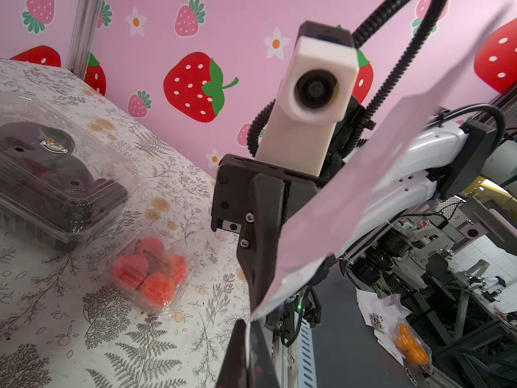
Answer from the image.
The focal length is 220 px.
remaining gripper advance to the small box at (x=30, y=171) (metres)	0.15
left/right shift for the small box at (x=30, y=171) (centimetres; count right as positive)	-23
